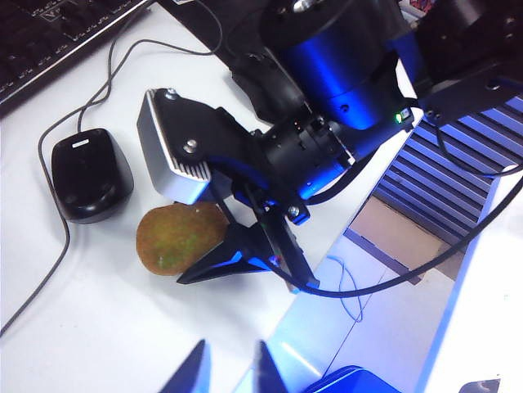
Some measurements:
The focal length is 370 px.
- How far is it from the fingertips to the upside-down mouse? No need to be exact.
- 249 millimeters
